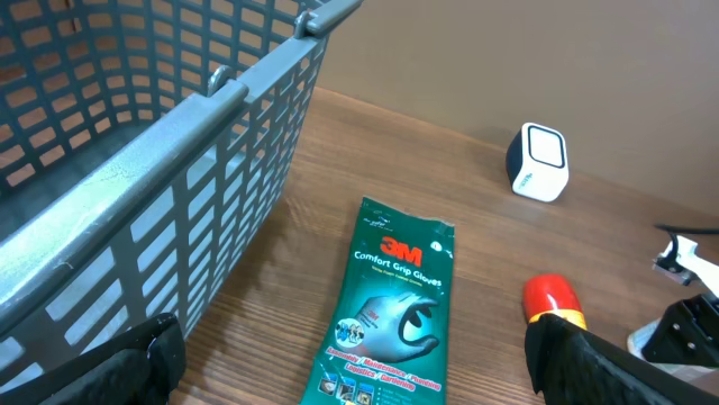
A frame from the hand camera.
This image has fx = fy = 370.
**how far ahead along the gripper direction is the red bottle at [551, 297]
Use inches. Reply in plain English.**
Counting only the direction the gripper points, the red bottle at [551, 297] is ahead of the jaw tips by 10.6 in.

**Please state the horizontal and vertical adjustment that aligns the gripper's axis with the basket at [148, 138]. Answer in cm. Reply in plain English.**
The in-plane displacement from the gripper axis to the basket at [148, 138] amounts to 6.6 cm to the left and 4.0 cm up.

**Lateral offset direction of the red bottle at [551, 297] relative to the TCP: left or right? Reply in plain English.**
For alignment with the red bottle at [551, 297], the direction of travel is right.

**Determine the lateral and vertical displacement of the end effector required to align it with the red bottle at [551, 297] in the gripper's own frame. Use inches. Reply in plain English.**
To line the gripper up with the red bottle at [551, 297] in its own frame, it should move 8.9 in to the right and 8.6 in down.

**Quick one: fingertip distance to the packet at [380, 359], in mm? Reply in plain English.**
Straight-line range from the fingertips to the packet at [380, 359]: 288 mm.

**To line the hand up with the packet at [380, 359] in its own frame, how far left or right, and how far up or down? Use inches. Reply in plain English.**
To center the packet at [380, 359] on the tool axis, the gripper moves 0.7 in to the right and 8.8 in down.

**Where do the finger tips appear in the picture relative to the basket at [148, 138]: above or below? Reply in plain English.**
The finger tips appear below the basket at [148, 138] in the picture.

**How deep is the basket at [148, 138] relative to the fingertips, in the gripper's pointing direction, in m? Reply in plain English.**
Only counting the approach direction, the basket at [148, 138] is forward of the fingertip plane by 0.041 m.

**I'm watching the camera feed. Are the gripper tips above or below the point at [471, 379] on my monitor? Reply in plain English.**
The gripper tips appear above the point at [471, 379] in the photo.

